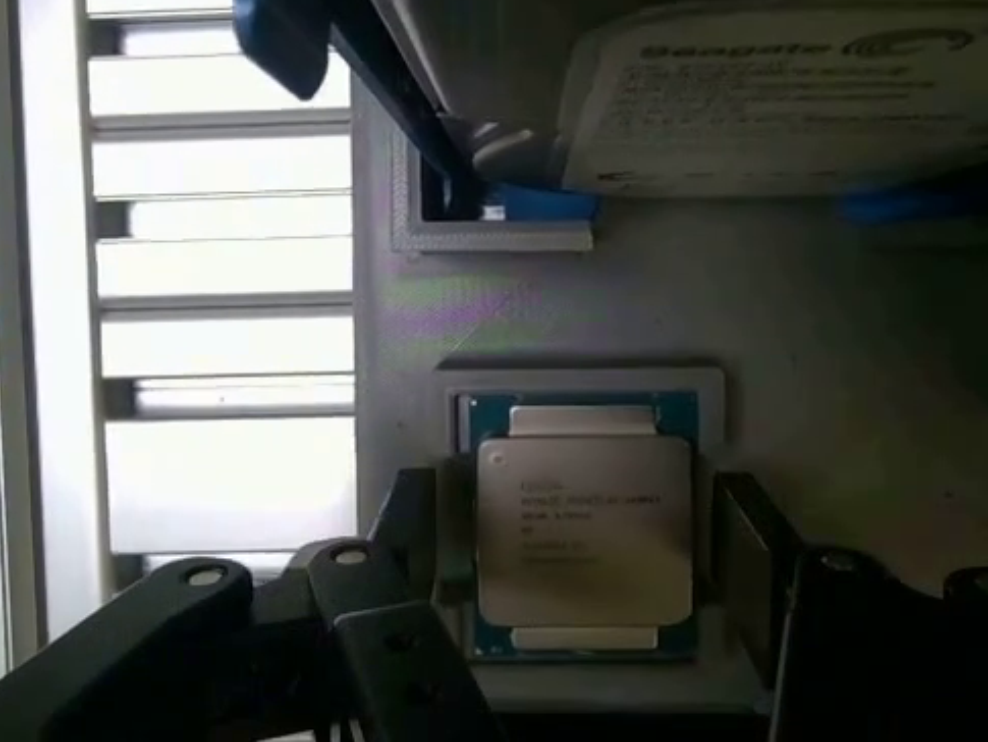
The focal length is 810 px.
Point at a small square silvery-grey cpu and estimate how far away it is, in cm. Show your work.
Location: (587, 502)
Edge pixels: (585, 418), (585, 647)
Size in the image = 647 - 418 = 229 px
Actual size ≈ 4.5 cm
Depth = focal length · actual size / size in the image = 810 · 4.5 / 229 = 15.9 cm
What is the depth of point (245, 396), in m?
0.178
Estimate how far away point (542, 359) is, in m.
0.167
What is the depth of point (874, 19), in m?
0.048
